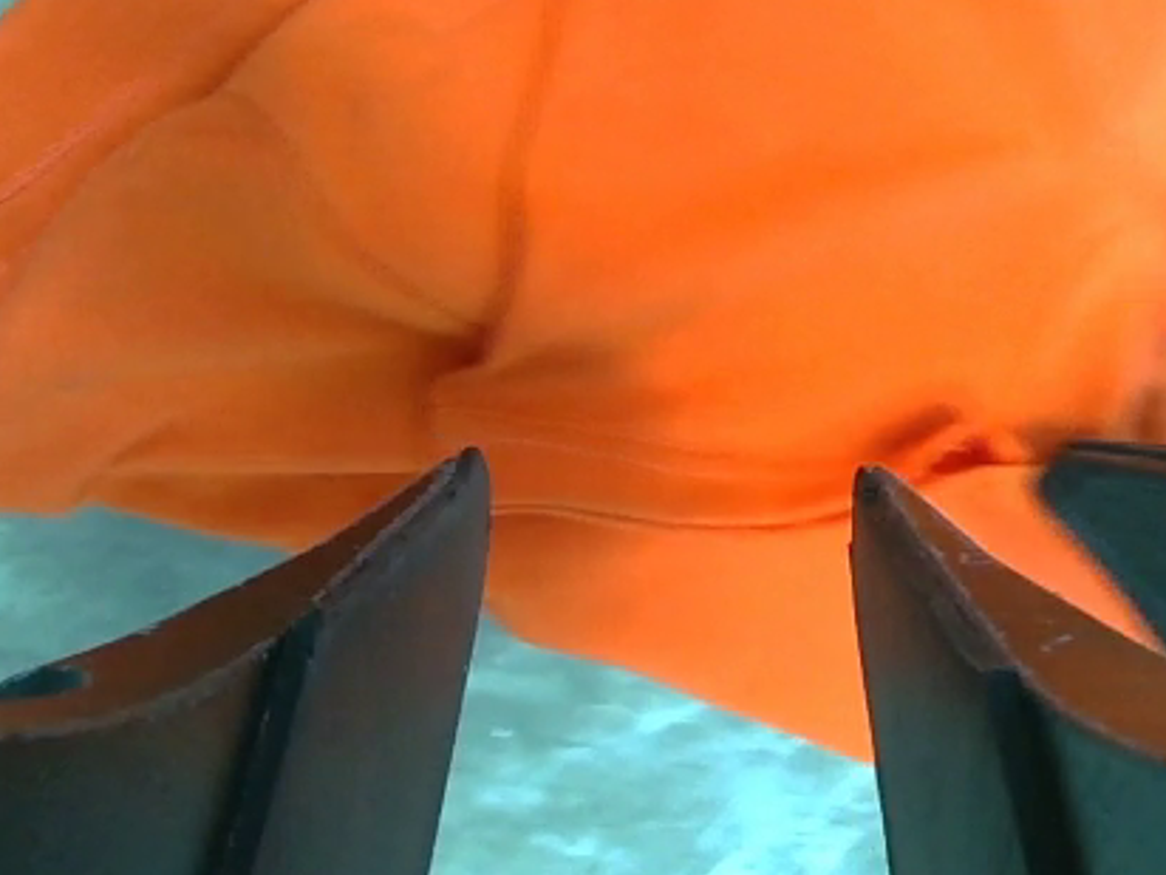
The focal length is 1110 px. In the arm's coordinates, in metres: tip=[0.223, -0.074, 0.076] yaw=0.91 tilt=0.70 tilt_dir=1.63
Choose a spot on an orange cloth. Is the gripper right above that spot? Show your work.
Orange cloth: at (700, 92)
Spot straight below the gripper: (502, 334)
Offset right in the picture ~ 0.042 m
Offset up in the picture ~ 0.037 m
Picture right, in the arm's axes = (cos(yaw), sin(yaw)) = (cos(0.91), sin(0.91)) = (0.614, 0.790)
Picture up, in the arm's axes = (-sin(yaw), cos(yaw)) = (-0.790, 0.614)
Move = offset right * picture right + offset up * picture up = 0.042 * (0.614, 0.790) + 0.037 * (-0.790, 0.614) = (-0.003, 0.056) m
Target = tip + move = (0.223, -0.074) + (-0.003, 0.056) = (0.220, -0.018) m
Length of the move = sqrt((-0.003)**2 + 0.056**2) = 0.056 m
Lined up (within 0.02 m)? 0.056 >= 0.02, so no
